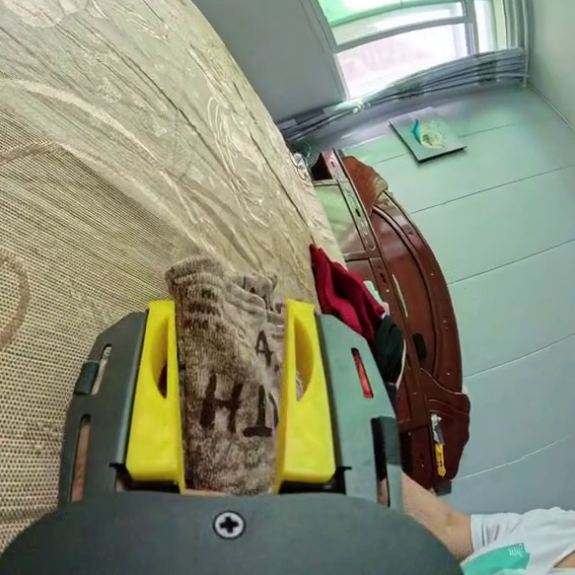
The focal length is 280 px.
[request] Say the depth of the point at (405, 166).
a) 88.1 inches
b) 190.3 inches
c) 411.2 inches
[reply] a
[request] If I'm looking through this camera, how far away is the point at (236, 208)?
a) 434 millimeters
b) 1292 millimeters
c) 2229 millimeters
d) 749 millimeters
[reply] a
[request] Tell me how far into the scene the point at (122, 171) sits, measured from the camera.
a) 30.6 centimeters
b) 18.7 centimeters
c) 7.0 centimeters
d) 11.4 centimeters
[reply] b
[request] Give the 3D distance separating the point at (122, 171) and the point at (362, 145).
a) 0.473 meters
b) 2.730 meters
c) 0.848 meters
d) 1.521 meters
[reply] b
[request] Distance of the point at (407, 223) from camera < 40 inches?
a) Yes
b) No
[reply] b
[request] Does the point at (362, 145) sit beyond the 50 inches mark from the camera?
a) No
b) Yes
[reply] b
